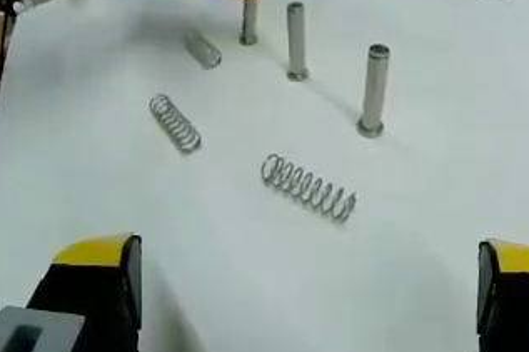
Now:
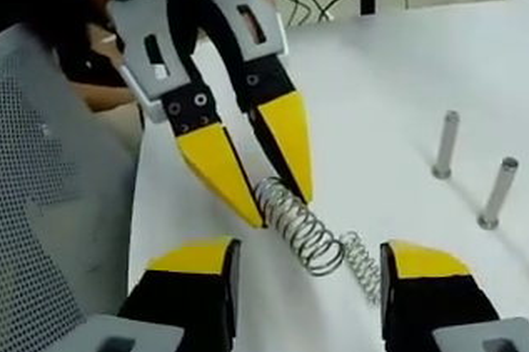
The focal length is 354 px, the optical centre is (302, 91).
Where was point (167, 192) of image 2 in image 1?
[20, 119]
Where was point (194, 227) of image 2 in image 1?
[40, 138]
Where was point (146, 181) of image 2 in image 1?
[3, 115]
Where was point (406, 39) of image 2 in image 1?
out of view
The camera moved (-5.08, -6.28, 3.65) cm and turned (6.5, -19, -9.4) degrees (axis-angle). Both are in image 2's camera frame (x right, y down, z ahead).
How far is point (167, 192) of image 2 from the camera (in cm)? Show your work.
In image 1: (20, 119)
Lens distortion: too large to triangulate
Depth ≈ 27.3 cm
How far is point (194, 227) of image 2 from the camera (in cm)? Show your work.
In image 1: (40, 138)
Lens distortion: too large to triangulate
Depth ≈ 24.0 cm
